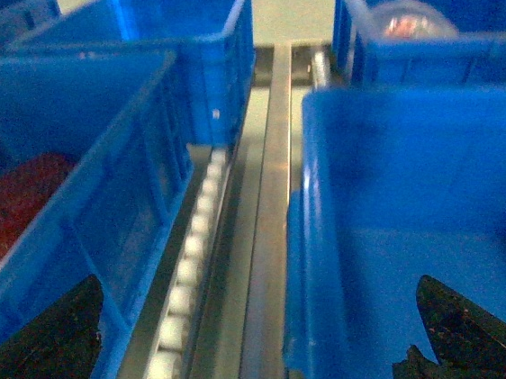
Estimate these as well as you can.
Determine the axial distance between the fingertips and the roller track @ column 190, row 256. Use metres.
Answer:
Something like 0.260 metres.
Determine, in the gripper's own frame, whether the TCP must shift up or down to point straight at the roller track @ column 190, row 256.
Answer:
It's down in the gripper's frame.
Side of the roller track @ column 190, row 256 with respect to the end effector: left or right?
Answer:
I'm going with left.
